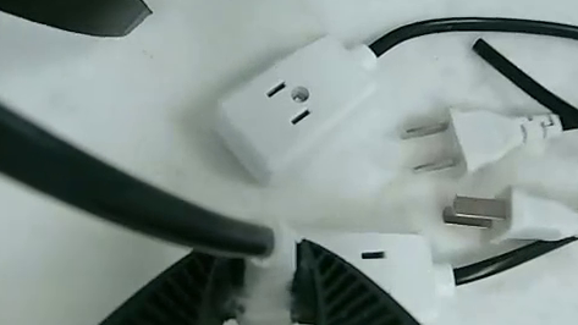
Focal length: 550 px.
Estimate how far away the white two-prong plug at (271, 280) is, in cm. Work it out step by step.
Actual size ≈ 1.1 cm
Edges: (243, 279), (292, 281)
Apparent size = √((292 − 243)² + (281 − 279)²) = 49 px
Depth = focal length × actual size ÷ apparent size = 550 × 1.1 ÷ 49 = 12.3 cm
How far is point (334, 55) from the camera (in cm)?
18.1
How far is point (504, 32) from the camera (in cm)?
21.2
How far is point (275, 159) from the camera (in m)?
0.169
